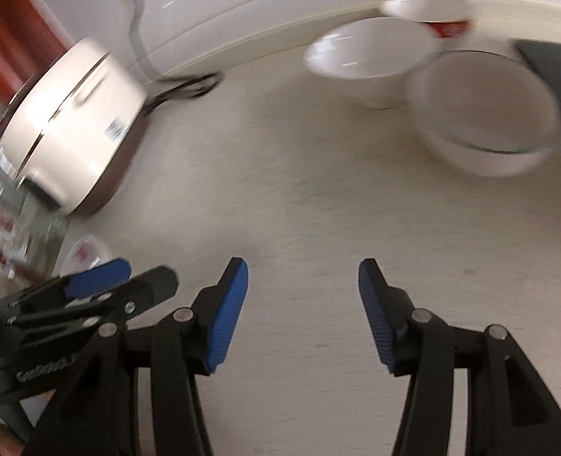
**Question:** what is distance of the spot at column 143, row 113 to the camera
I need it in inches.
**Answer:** Its depth is about 16.0 in.

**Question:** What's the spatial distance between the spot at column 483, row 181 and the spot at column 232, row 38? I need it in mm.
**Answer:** My estimate is 445 mm.

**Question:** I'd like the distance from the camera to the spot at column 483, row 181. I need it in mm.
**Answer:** 166 mm, roughly.

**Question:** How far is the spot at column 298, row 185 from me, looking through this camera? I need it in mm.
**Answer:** About 246 mm.

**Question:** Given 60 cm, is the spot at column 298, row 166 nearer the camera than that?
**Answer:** yes

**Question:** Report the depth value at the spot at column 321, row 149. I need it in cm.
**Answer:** The spot at column 321, row 149 sits about 25.6 cm away.

